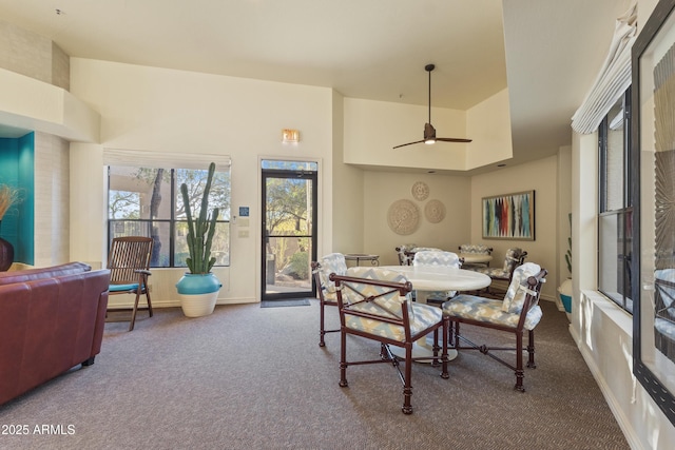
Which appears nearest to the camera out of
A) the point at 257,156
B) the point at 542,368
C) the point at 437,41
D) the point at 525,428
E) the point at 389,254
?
the point at 525,428

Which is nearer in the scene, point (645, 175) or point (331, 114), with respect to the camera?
point (645, 175)

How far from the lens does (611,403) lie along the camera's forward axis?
1855mm

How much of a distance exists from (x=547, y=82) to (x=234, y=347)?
366cm

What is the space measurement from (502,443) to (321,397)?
41.9 inches

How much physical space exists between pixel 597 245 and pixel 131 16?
17.1ft

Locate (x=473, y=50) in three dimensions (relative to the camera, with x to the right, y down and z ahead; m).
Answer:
(1.66, -2.14, 3.58)

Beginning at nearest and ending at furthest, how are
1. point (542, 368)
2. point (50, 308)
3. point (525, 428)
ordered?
point (525, 428), point (50, 308), point (542, 368)

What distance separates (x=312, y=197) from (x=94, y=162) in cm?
302

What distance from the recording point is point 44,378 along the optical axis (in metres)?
2.00

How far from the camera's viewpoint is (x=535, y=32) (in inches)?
74.2

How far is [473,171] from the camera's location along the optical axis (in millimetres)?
5504

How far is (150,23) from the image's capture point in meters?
3.21

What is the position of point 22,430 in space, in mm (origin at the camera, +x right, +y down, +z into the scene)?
(-1763, 1152, 1642)

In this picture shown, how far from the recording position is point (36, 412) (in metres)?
1.79

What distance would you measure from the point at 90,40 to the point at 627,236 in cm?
578

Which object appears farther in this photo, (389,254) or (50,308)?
(389,254)

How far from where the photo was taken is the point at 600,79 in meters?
2.02

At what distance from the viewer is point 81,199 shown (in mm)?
3953

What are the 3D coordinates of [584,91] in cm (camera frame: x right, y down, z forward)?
(218, -118, 258)

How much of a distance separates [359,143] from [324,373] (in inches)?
146

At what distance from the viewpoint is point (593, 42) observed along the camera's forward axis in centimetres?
200

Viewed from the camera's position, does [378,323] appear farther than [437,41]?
No
